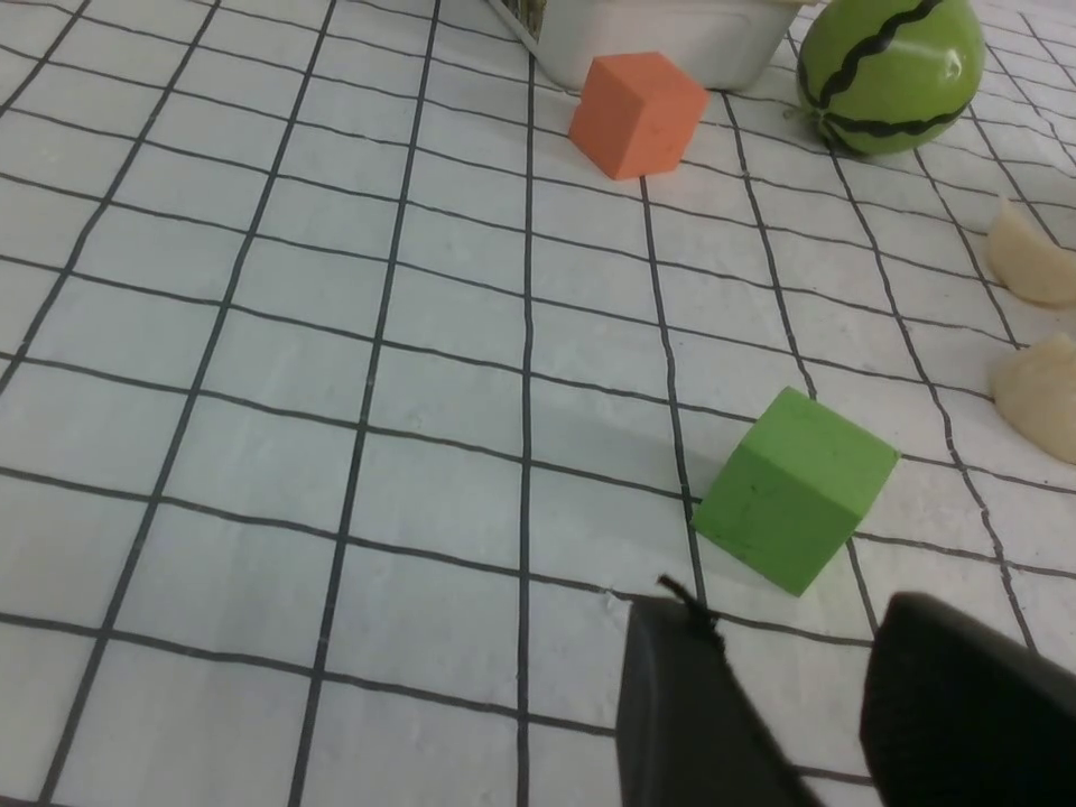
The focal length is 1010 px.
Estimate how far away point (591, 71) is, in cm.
39.8
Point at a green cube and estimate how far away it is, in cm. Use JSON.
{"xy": [798, 483], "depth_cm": 25.8}
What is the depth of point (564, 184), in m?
0.40
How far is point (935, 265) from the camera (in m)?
0.41
